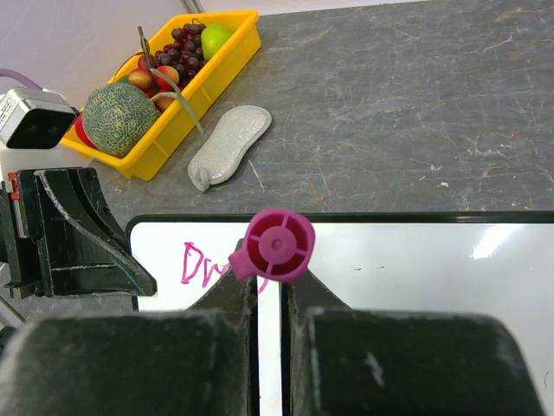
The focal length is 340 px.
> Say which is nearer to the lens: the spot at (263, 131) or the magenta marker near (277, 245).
the magenta marker near (277, 245)
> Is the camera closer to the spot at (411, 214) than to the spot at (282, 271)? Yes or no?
no
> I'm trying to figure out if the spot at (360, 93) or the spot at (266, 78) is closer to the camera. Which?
the spot at (360, 93)
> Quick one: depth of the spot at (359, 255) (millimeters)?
approximately 196 mm
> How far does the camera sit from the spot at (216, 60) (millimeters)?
approximately 556 mm
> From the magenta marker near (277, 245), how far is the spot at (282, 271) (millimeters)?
approximately 7 mm
